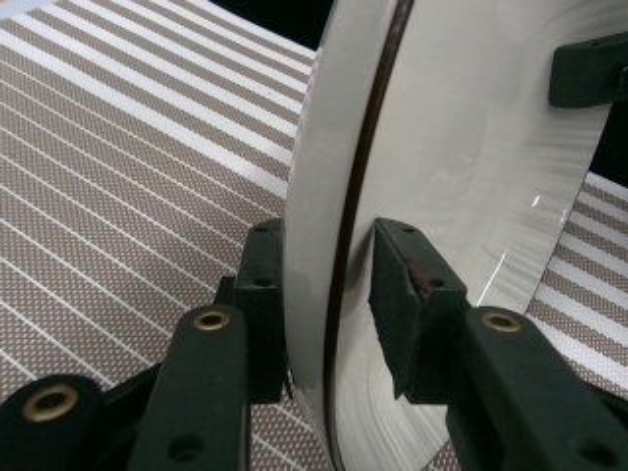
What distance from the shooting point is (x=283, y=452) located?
0.142 meters

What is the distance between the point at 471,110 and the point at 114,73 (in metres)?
0.210

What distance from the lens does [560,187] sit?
198mm

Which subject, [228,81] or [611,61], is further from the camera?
[228,81]

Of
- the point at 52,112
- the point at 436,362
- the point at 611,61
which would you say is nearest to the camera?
the point at 436,362

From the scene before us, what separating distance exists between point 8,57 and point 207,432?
0.283m

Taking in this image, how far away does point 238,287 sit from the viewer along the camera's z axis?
0.074 m

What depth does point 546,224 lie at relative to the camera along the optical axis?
0.658 feet

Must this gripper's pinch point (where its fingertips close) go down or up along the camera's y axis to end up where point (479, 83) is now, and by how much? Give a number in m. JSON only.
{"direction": "up", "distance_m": 0.049}

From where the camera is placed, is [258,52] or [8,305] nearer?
[8,305]

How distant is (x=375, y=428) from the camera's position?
0.122 metres

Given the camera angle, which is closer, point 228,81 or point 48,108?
point 48,108

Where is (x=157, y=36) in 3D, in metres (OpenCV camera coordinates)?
(-0.106, -0.136, 0.283)

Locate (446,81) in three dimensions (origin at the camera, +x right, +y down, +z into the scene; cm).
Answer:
(3.6, -4.2, 11.8)

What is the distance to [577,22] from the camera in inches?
6.14

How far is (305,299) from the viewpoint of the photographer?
72mm

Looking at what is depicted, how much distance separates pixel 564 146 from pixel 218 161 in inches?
6.29

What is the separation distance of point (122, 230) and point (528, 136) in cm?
17.4

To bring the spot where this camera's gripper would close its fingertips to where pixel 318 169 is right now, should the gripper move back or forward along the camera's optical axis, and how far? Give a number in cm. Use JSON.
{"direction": "back", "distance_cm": 4.6}

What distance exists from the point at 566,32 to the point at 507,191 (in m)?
0.060

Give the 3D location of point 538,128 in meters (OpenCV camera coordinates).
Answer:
(0.090, -0.043, 0.176)

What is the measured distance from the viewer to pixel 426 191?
5.41 inches

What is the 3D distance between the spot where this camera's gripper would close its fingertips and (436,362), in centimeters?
4.5

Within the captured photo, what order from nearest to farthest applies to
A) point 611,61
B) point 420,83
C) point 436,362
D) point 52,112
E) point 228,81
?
point 436,362 → point 420,83 → point 611,61 → point 52,112 → point 228,81

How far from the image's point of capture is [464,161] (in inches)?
5.96

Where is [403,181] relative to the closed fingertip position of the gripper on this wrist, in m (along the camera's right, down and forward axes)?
(0.022, -0.017, 0.010)

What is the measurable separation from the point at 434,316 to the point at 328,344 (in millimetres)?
19
